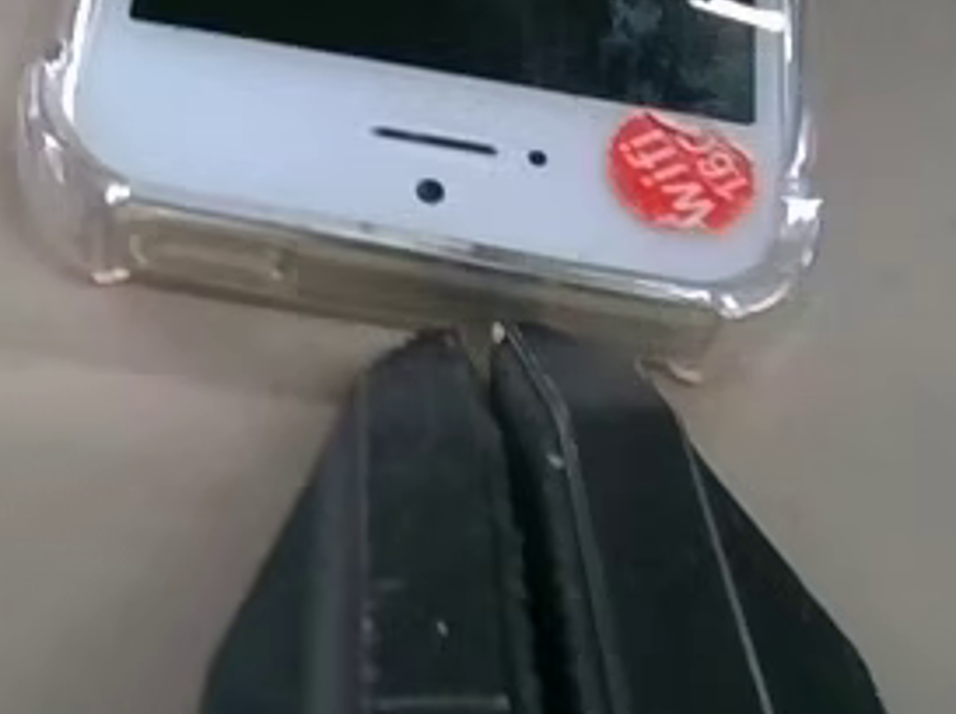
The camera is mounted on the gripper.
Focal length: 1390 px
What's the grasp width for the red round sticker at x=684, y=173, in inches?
0.5 inches
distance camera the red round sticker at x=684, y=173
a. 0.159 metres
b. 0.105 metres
b
